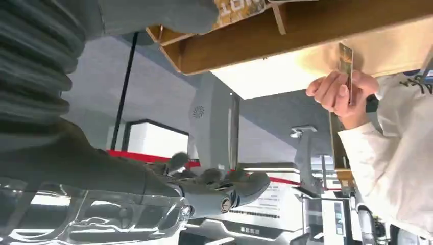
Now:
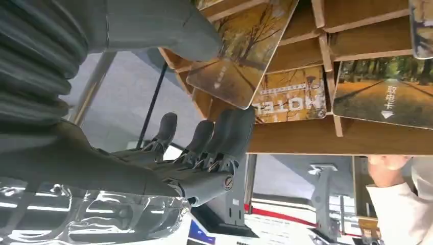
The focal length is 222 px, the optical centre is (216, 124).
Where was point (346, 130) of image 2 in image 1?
[290, 29]
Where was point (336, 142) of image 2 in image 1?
[281, 42]
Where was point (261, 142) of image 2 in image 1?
[215, 58]
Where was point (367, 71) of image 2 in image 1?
out of view
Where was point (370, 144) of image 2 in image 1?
[311, 36]
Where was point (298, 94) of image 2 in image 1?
out of view
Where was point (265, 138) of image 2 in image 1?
[218, 54]
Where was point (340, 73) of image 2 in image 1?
out of view
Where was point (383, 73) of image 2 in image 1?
out of view
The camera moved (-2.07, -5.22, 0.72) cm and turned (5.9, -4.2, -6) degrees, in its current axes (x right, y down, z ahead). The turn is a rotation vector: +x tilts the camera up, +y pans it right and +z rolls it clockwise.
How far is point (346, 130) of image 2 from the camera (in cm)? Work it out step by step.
Same point in image 1: (290, 29)
Lens distortion: small
With the camera's turn undone = (290, 29) rotated by (-5.9, 4.2, 6) degrees = (314, 62)
Parallax in y = 62 - 130 = -68 px
Pixels from centre = 62 - 124 = -62 px
Depth = (focal length * move down - pixels from centre * move ahead) / parallax = (222 * (-5.22) - (-62) * 0.72) / (-68) = (-1158.84 - (-44.64)) / (-68) = -1114.2 / (-68) = 16.4 cm
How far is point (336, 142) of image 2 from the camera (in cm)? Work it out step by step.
Same point in image 1: (281, 42)
Lens distortion: small
With the camera's turn undone = (281, 42) rotated by (-5.9, 4.2, 6) degrees = (304, 73)
Parallax in y = 73 - 142 = -69 px
Pixels from centre = 73 - 124 = -51 px
Depth = (focal length * move down - pixels from centre * move ahead) / parallax = (222 * (-5.22) - (-51) * 0.72) / (-69) = (-1158.84 - (-36.72)) / (-69) = -1122.12 / (-69) = 16.3 cm
